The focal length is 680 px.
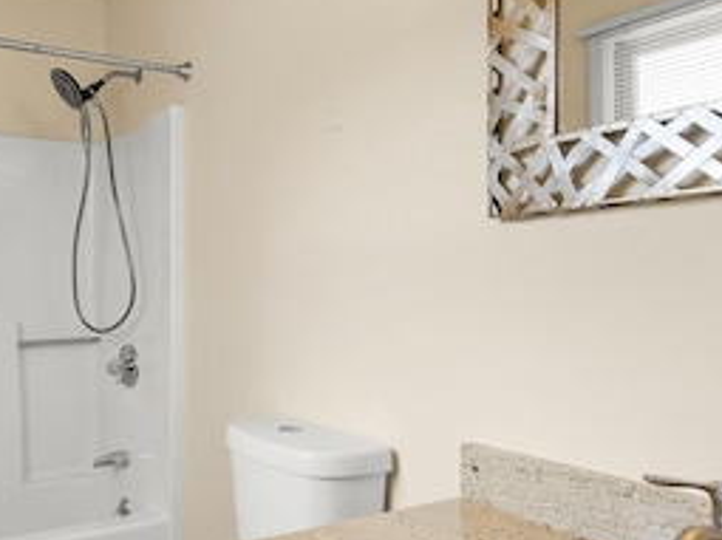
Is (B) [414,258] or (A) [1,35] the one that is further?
(A) [1,35]

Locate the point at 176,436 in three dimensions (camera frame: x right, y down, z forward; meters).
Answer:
(-0.61, 0.54, 2.10)

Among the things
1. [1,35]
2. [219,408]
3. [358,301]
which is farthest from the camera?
[1,35]

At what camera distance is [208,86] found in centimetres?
200

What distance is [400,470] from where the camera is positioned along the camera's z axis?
139cm

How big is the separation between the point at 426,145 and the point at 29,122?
6.01 feet

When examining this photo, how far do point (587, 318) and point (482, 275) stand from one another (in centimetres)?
19

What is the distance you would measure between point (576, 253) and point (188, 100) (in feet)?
4.49

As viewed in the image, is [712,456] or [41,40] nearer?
[712,456]

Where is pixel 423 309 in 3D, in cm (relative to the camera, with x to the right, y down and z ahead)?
(9, 8, 137)

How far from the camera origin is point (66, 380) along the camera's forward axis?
2.51m

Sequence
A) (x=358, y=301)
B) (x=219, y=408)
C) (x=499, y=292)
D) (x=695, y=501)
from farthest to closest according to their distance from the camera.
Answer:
(x=219, y=408) > (x=358, y=301) > (x=499, y=292) > (x=695, y=501)

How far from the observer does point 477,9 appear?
131cm

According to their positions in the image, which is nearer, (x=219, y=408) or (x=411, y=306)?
(x=411, y=306)

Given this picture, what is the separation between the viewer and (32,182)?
2.45m

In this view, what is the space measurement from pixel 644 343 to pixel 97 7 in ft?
8.13

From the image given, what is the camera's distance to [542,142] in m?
1.18

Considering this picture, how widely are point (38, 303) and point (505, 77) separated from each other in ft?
6.51

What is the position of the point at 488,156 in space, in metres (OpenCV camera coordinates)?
(0.19, -0.19, 1.26)

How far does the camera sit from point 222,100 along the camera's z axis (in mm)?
1942

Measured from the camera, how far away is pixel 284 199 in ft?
5.60

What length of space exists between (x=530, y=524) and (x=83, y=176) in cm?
208

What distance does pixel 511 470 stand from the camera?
120 cm
